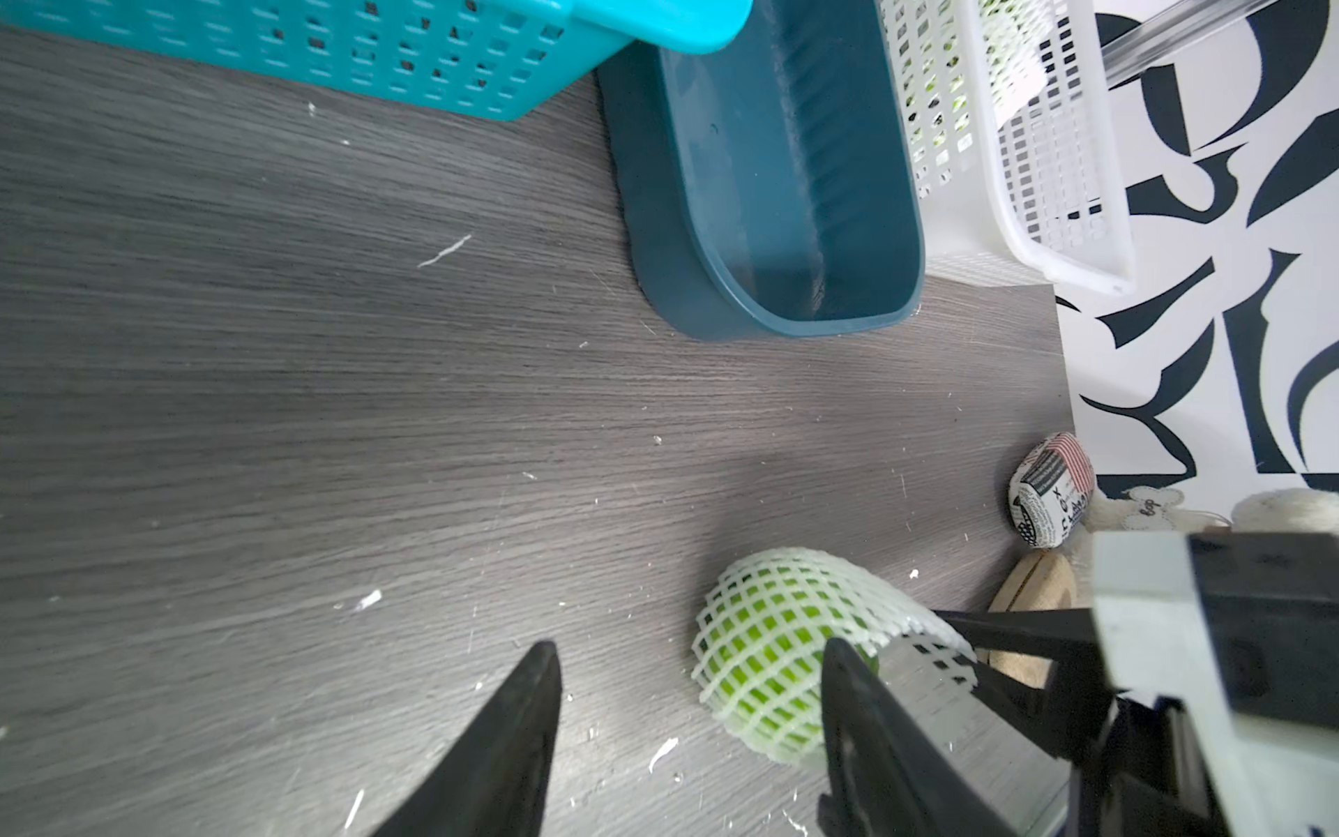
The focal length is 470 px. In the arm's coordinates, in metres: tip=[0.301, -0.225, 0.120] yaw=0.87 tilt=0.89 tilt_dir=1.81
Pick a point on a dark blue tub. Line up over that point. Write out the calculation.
Dark blue tub: at (755, 134)
Going straight down, the gripper lands at: (521, 594)
Gap right in the picture ~ 0.119 m
Gap up in the picture ~ 0.236 m
Picture right, in the arm's axes = (cos(yaw), sin(yaw)) = (cos(0.87), sin(0.87)) = (0.645, 0.764)
Picture up, in the arm's axes = (-sin(yaw), cos(yaw)) = (-0.764, 0.645)
Move = gap right * picture right + gap up * picture up = 0.119 * (0.645, 0.764) + 0.236 * (-0.764, 0.645) = (-0.104, 0.243) m
New position = tip + move = (0.301, -0.225) + (-0.104, 0.243) = (0.197, 0.018) m
Distance to move = sqrt((-0.104)**2 + 0.243**2) = 0.264 m
Already lined up (within 0.02 m)? 0.264 >= 0.02, so no
